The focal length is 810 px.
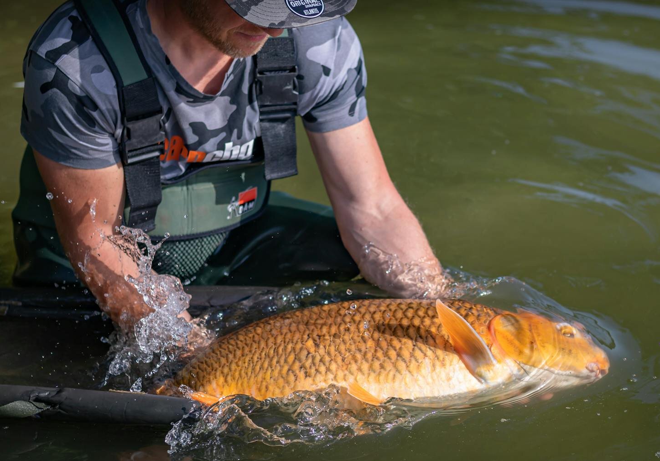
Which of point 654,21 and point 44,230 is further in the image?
point 654,21

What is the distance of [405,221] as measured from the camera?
3046 mm

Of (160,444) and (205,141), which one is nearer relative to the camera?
(160,444)

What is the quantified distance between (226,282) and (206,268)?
0.32 feet

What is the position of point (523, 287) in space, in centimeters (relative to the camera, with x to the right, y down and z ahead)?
(75, 22, 312)

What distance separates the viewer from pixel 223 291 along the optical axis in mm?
2920

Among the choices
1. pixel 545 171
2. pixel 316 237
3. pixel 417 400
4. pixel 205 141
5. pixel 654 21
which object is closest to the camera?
pixel 417 400

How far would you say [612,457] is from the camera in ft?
7.59

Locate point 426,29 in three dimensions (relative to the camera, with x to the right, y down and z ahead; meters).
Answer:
(0.70, -1.46, 5.92)

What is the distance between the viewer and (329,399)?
2266 mm

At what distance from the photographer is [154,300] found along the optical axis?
104 inches

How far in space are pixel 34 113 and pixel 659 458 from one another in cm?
209

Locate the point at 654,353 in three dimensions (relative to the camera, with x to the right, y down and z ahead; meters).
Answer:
(1.11, 0.42, 2.73)

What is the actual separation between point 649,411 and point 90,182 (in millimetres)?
1869

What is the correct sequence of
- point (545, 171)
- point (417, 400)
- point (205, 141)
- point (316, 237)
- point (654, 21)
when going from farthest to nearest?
point (654, 21), point (545, 171), point (316, 237), point (205, 141), point (417, 400)

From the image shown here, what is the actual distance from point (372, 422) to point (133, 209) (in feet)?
3.35

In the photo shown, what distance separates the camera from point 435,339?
2254 mm

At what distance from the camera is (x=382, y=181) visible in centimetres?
304

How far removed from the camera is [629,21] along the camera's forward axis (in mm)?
5798

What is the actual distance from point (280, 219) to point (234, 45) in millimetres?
986

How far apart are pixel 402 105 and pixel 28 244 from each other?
102 inches

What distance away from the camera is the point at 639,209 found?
12.4 ft
